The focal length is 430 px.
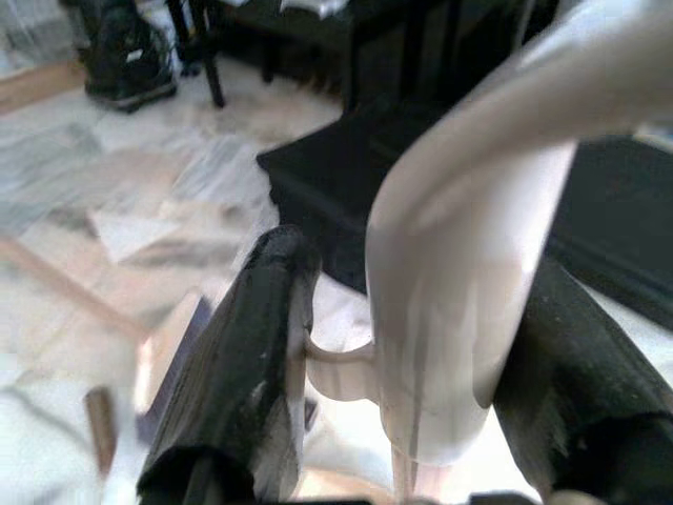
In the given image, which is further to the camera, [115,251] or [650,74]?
[115,251]

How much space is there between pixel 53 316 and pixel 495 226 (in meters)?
1.11

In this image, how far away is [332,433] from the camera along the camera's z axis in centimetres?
77.4

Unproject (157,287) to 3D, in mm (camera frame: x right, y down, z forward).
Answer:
(-424, 97, 1003)

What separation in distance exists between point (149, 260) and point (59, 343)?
265 mm

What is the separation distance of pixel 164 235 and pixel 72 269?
23.0 centimetres

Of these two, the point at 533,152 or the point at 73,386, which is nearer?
the point at 533,152

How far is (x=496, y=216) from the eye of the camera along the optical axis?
0.08 metres

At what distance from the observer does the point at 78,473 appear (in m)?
0.74

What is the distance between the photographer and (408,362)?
0.07 meters

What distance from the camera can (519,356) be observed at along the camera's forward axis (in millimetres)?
69

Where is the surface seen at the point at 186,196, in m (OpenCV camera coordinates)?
(-0.434, -0.146, 1.230)

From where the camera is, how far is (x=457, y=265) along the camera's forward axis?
0.09m

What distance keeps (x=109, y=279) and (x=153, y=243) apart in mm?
137

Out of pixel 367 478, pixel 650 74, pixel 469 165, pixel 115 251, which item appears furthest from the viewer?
pixel 115 251

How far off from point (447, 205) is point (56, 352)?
1047 millimetres

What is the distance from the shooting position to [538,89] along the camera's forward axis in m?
0.07

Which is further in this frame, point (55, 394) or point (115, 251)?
point (115, 251)

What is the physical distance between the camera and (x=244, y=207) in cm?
119.3

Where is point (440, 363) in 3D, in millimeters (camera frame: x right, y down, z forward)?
(17, 19, 69)

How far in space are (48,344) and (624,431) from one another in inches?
42.63

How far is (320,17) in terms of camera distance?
38.65 inches

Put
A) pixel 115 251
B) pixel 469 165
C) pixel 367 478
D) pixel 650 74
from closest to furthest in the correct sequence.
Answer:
pixel 650 74 → pixel 469 165 → pixel 367 478 → pixel 115 251
